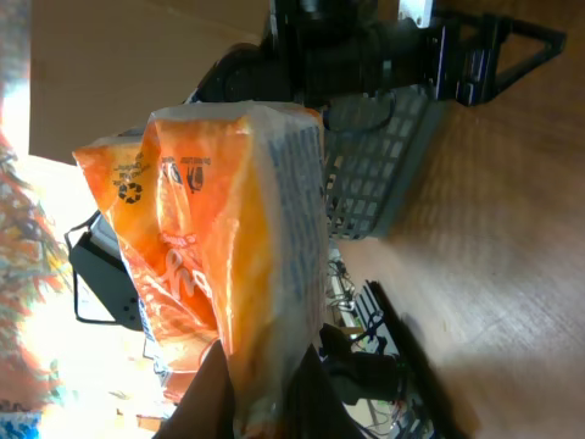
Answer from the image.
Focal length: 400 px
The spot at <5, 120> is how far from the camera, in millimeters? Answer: I'd say 2400 millimeters.
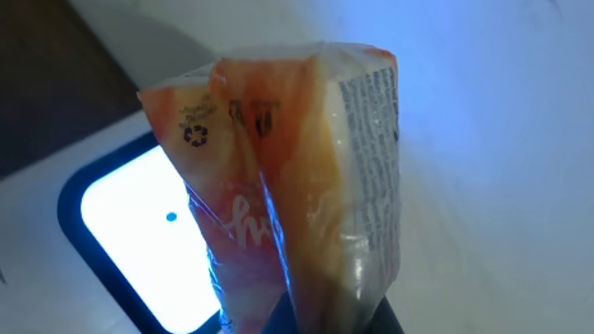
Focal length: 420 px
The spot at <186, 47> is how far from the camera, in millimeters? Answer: I'd say 215 millimeters.
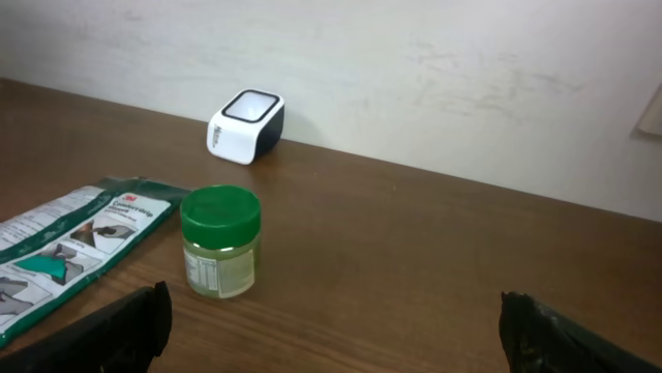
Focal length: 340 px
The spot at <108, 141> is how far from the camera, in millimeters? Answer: I'd say 545 millimeters.
